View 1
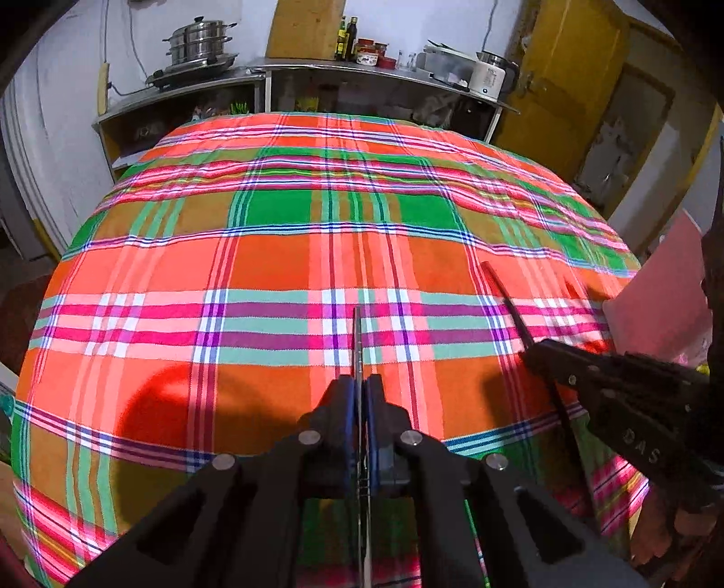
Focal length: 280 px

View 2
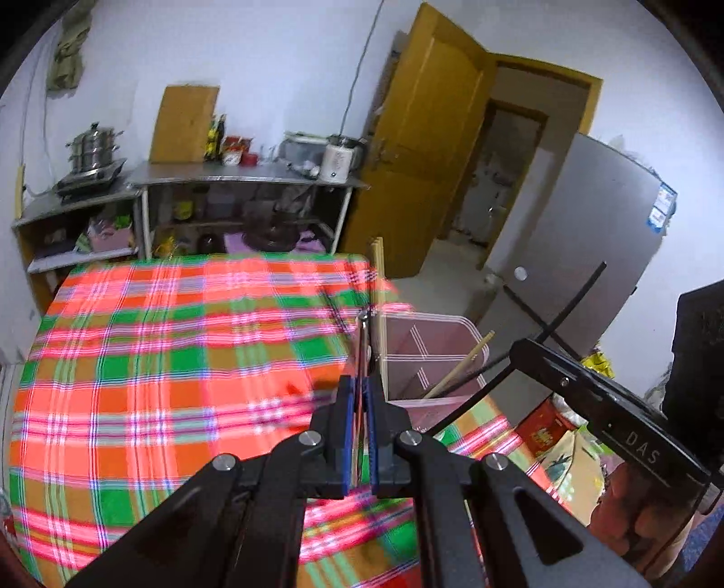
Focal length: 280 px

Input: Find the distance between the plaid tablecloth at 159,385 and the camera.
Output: around 276 mm
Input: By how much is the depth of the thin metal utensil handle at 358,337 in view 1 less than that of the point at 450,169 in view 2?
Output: 1573 mm
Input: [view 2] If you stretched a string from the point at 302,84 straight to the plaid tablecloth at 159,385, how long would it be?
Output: around 1646 mm
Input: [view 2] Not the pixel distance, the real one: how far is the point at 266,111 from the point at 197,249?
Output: around 895 mm
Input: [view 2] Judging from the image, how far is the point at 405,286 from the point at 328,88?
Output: around 1516 mm
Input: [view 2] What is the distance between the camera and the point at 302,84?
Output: around 1171 mm
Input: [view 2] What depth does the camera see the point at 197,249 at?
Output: around 1418 mm
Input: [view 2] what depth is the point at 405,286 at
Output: around 2114 mm
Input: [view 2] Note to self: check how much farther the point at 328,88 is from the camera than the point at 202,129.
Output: around 227 mm
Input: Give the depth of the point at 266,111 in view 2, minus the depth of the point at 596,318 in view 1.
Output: 1005 mm
